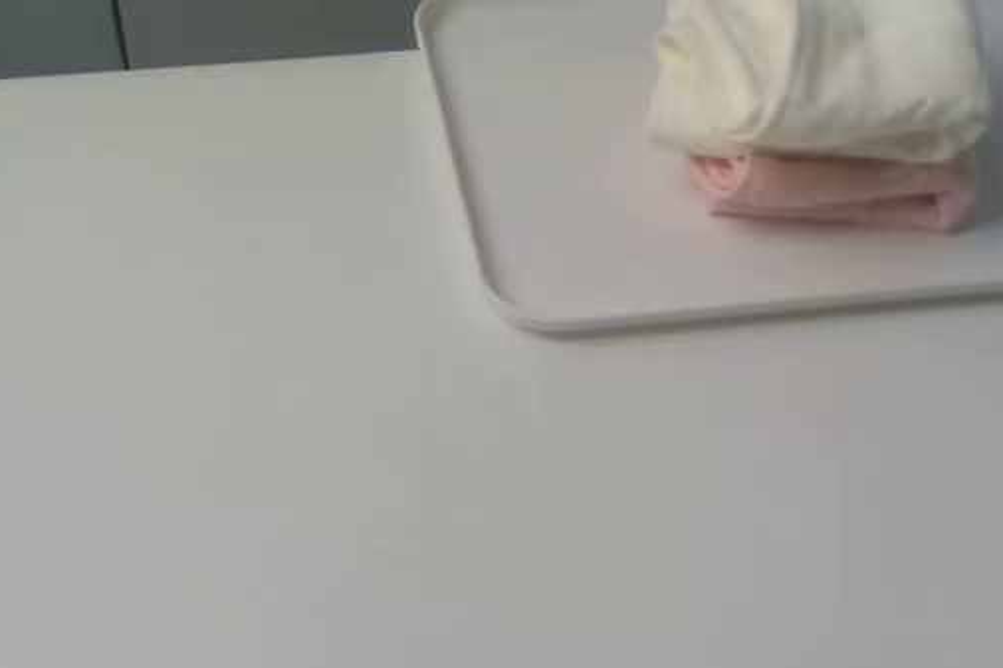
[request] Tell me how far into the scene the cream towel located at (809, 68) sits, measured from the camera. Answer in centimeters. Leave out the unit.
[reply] 52
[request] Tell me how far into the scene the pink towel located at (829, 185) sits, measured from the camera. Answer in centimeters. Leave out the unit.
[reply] 55
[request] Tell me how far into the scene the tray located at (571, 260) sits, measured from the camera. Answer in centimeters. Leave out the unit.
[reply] 55
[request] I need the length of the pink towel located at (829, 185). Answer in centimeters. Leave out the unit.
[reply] 12
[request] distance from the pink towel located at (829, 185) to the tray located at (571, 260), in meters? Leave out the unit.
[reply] 0.12
